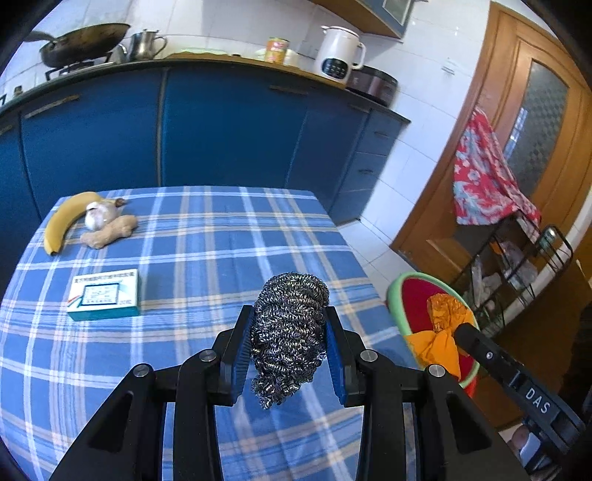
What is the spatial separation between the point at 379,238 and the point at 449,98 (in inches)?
40.83

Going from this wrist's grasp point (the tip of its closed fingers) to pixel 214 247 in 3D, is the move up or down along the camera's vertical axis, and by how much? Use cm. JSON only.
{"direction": "up", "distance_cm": 4.1}

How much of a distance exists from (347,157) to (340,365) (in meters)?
1.075

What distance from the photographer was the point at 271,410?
0.543 ft

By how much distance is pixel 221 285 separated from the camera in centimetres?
25.2

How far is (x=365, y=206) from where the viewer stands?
148.1 cm

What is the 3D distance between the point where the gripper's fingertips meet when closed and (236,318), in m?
0.116

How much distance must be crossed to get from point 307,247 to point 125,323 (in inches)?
10.27

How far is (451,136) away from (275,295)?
1.327 meters

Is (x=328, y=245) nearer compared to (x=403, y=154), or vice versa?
(x=328, y=245)

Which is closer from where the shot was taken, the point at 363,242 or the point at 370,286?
the point at 370,286

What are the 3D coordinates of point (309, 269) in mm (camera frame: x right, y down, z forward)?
(25, 22, 306)

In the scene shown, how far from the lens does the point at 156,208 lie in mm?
316

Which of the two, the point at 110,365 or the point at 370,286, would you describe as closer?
the point at 110,365

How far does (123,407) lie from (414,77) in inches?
62.13

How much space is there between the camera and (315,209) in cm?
42.9

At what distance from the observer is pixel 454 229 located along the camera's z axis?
1.062 metres

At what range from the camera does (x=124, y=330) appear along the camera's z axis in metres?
0.175

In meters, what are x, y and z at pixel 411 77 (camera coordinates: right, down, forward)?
(0.713, -1.035, 0.905)

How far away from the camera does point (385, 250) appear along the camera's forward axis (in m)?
1.400

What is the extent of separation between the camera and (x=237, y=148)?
24.57 inches

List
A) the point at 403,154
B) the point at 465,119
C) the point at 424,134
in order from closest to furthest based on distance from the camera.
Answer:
the point at 465,119 → the point at 424,134 → the point at 403,154

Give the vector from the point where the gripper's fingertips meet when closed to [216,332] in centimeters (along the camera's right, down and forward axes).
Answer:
(-7.3, 4.4, 7.8)

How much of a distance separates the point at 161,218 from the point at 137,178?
311 mm

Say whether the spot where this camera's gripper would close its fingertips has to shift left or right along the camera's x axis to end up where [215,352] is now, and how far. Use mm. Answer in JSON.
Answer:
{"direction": "left", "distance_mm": 29}

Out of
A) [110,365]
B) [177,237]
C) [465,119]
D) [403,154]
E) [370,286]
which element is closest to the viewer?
[110,365]

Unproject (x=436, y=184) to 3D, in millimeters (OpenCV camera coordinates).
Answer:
(826, -385, 1061)
